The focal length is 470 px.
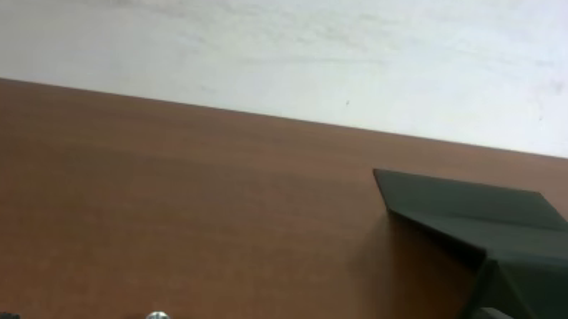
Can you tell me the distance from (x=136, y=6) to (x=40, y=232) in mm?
323

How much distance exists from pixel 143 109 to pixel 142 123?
1.73 inches

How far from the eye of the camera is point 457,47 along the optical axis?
2.000 feet

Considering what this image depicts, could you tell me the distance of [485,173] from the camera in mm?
599

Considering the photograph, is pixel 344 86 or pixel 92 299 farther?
pixel 344 86

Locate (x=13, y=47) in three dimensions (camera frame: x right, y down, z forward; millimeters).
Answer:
(-344, -142, 567)

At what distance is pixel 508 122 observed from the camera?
664mm

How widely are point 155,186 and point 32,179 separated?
0.110m

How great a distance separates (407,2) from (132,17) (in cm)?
33.6

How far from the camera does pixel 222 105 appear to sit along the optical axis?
0.628m

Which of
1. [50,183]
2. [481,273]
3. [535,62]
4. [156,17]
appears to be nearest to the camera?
[481,273]

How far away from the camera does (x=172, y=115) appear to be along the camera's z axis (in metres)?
0.578

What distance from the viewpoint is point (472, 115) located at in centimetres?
65.5

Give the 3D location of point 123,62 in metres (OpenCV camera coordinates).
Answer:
(-0.208, -0.126, 0.589)

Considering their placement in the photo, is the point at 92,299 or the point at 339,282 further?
the point at 339,282

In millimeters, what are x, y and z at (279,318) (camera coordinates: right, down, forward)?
(-3, 111, 322)

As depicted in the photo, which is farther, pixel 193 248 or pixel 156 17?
pixel 156 17

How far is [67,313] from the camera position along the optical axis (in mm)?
286

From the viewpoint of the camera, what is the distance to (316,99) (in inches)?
24.89

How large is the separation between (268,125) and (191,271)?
29.7 cm

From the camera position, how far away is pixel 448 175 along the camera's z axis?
0.575 metres

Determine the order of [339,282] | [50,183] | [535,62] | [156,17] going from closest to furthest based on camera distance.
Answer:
[339,282], [50,183], [156,17], [535,62]

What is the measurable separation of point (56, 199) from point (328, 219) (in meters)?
0.245
